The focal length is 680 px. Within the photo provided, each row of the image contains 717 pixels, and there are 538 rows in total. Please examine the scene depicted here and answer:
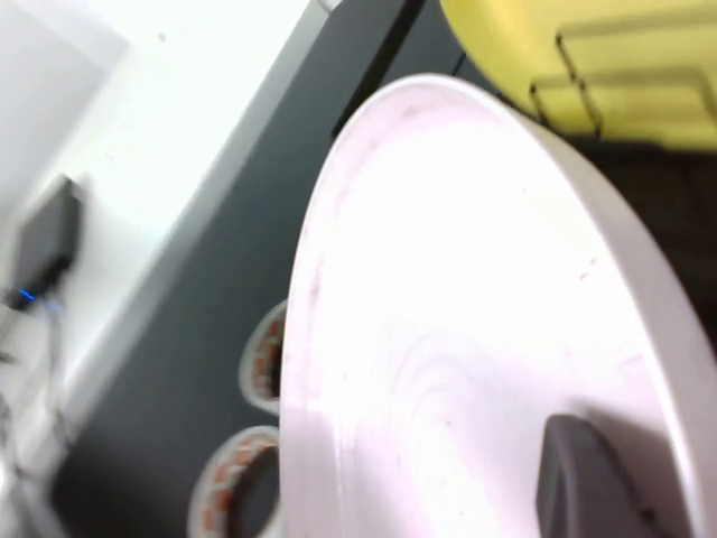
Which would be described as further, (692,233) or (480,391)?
(692,233)

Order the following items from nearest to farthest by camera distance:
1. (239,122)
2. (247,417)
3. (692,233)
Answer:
(692,233) → (247,417) → (239,122)

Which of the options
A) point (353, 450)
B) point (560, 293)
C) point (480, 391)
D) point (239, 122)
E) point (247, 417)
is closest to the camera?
point (560, 293)

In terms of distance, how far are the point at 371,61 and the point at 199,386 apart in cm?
34.2

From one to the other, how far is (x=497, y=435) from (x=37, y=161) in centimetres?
116.1

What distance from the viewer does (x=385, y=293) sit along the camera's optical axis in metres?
0.231

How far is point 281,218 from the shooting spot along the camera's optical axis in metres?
0.624

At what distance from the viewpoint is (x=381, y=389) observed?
237 millimetres

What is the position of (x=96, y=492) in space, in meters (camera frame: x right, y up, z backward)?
(-0.225, -0.181, -0.593)

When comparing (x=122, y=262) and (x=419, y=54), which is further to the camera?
(x=122, y=262)

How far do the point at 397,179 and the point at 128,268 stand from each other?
629 mm

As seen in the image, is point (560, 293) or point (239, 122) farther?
point (239, 122)

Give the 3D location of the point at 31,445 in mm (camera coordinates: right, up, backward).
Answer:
(-333, -166, -704)

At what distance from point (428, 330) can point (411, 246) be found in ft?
0.087

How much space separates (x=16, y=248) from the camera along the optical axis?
0.961 m

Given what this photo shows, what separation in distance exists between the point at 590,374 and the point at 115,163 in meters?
0.932

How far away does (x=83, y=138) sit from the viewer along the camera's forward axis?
1.102 m

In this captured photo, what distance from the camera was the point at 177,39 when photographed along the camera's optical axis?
103.9 centimetres

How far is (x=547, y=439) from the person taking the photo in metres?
0.112

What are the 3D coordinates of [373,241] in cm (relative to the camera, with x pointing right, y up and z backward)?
(0.6, 1.4, -23.1)

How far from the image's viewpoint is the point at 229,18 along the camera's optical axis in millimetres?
943

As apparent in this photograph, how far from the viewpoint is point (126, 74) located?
43.92 inches

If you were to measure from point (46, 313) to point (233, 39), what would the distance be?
42.3 centimetres
